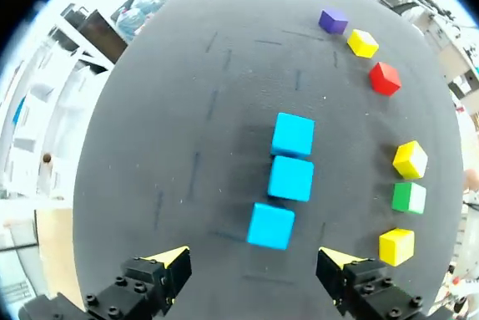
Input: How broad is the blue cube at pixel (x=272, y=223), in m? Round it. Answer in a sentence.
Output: From the image, the width of the blue cube at pixel (x=272, y=223) is estimated at 0.03 m.
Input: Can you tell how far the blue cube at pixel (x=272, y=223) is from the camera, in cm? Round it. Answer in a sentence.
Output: In camera coordinates, the blue cube at pixel (x=272, y=223) has a depth of 13 cm.
